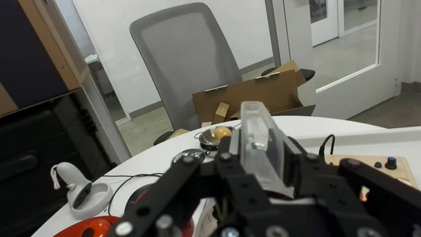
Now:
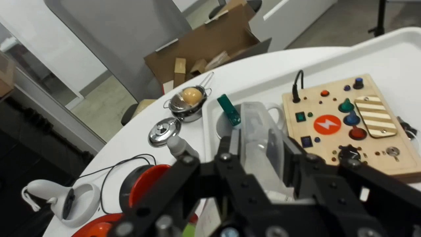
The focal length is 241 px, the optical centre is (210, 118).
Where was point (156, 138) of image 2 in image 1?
hidden
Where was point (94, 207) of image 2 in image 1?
[102, 206]
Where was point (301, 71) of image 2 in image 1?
[332, 136]
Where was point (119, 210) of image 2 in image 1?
[122, 215]
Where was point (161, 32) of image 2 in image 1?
[215, 77]
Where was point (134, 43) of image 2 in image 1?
[189, 80]
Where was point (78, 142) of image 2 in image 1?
[112, 151]
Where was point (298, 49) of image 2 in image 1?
[336, 119]
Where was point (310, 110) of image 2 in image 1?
hidden
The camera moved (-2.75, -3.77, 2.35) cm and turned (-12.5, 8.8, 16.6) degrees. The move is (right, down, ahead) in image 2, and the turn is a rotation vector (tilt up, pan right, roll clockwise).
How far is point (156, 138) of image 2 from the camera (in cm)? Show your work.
In image 1: hidden, so can't triangulate
Depth ≈ 62.3 cm
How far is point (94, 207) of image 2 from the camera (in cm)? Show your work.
In image 1: (102, 206)
Lens distortion: small
With the camera's turn undone = (102, 206) rotated by (12.5, -8.8, -16.6) degrees = (87, 187)
Shift in y = 187 - 207 = -20 px
Pixels from centre = 187 - 118 = 69 px
Depth = (focal length * move down - pixels from centre * move ahead) / shift = (241 * (-3.77) - 69 * 2.35) / (-20) = (-908.57 - 162.15) / (-20) = -1070.72 / (-20) = 53.5 cm
